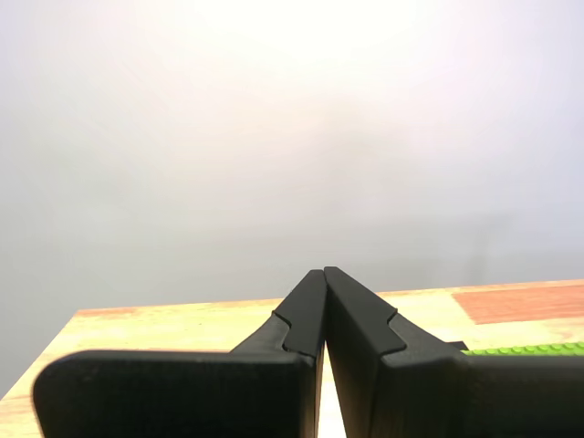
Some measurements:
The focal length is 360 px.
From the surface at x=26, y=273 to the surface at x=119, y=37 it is 73 centimetres.
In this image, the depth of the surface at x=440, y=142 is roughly 100 centimetres.
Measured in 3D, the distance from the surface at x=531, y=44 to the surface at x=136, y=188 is 112 centimetres.
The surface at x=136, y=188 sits 99 centimetres from the camera.
